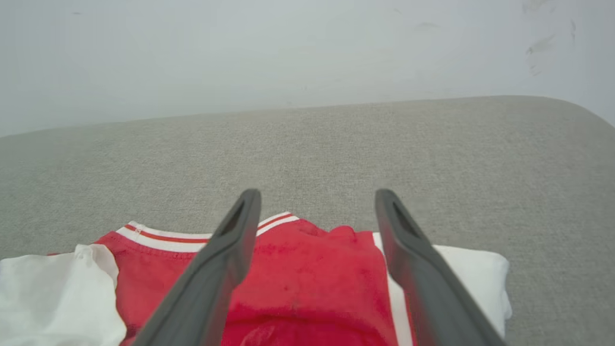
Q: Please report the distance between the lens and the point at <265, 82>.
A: about 597 millimetres
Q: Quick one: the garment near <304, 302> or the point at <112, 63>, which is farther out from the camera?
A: the point at <112, 63>
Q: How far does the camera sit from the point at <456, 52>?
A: about 524 millimetres
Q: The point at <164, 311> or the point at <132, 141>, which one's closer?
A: the point at <164, 311>
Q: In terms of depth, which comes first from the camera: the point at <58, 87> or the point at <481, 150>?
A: the point at <481, 150>
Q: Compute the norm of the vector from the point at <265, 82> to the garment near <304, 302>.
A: about 507 millimetres
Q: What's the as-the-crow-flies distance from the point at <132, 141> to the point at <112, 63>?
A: about 303 millimetres
